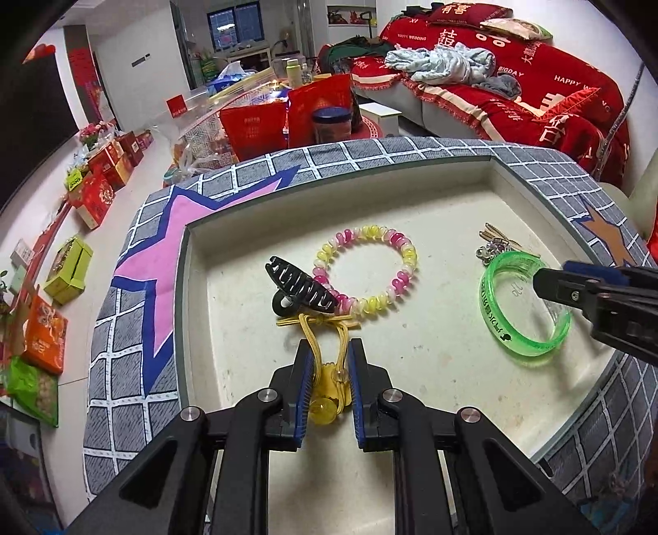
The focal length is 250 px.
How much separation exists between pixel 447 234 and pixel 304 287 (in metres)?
0.120

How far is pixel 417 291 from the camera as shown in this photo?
0.152m

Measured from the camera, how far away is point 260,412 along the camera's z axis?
67 mm

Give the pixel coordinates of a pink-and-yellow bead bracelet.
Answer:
[366, 272]

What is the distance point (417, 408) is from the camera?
0.225ft

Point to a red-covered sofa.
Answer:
(535,95)

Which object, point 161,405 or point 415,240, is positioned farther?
point 415,240

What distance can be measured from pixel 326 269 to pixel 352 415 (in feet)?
0.300

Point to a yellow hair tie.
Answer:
(326, 405)

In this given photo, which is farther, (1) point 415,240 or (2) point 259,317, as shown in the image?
(1) point 415,240

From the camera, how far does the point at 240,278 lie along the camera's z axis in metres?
0.171

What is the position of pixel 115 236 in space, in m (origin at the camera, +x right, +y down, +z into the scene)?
(-1.358, -0.283, 1.147)

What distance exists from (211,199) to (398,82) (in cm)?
157.2

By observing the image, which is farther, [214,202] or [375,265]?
[214,202]

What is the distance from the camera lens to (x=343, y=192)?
0.183 metres

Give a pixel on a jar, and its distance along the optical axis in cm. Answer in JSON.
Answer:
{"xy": [331, 124], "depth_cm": 50.2}

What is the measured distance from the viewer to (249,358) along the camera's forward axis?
13.7 cm

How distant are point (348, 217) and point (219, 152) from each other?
0.557 metres

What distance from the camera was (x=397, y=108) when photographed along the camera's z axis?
138.4 centimetres

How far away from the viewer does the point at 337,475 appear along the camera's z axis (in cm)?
9.8

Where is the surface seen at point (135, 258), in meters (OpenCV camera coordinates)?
(-0.192, -0.023, 0.194)
